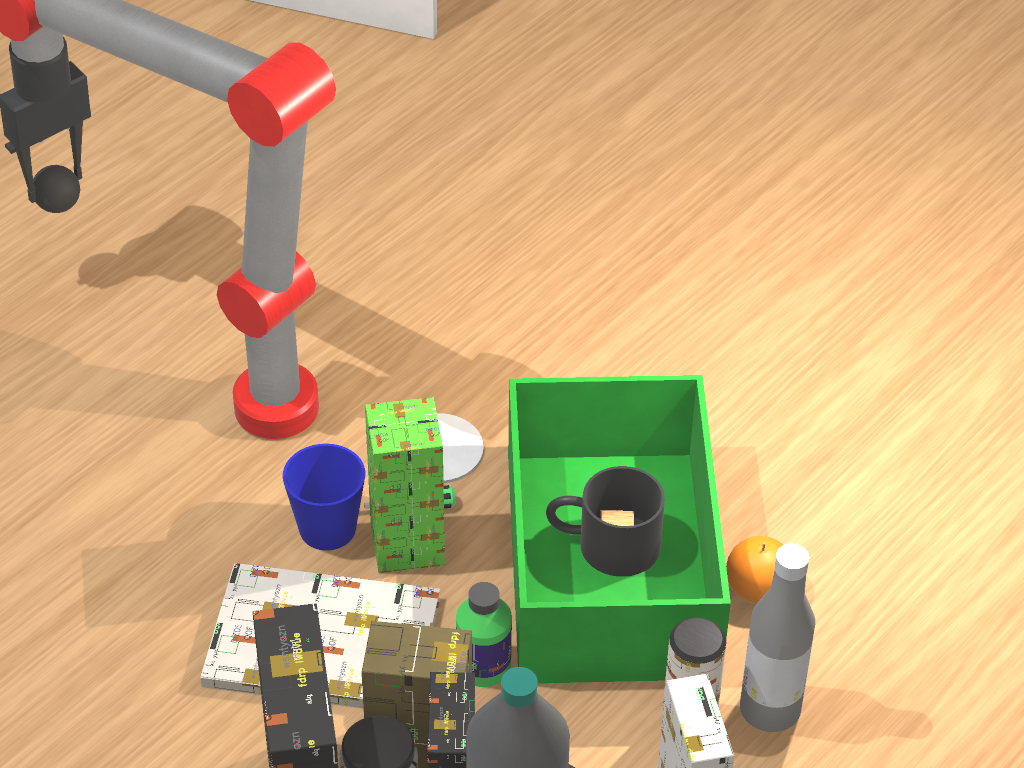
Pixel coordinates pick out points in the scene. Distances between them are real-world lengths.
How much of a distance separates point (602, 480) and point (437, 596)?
0.679 feet

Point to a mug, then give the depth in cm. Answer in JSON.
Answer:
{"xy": [611, 539], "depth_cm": 244.8}

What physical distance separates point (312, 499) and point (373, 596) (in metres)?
0.143

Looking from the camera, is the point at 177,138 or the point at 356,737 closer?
the point at 356,737

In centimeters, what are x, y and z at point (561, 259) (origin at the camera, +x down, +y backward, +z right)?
(-14.3, -281.3, 5.7)

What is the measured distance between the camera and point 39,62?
248.5 centimetres

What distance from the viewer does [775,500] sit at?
256.5cm

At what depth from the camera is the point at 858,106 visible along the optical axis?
9.863ft

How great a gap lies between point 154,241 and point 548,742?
1.014 metres

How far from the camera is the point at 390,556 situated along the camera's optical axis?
247.4cm

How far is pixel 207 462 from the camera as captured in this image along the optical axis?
8.507ft

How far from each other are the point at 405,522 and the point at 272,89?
466mm

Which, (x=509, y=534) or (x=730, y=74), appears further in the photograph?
(x=730, y=74)

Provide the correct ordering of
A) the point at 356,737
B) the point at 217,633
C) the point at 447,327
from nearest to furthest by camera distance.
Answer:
the point at 356,737
the point at 217,633
the point at 447,327

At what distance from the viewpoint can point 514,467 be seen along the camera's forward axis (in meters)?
2.433

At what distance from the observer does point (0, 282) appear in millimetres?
2777

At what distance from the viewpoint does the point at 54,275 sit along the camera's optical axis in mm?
2786

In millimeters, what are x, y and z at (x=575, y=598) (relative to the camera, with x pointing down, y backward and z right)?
(217, -2468, 64)
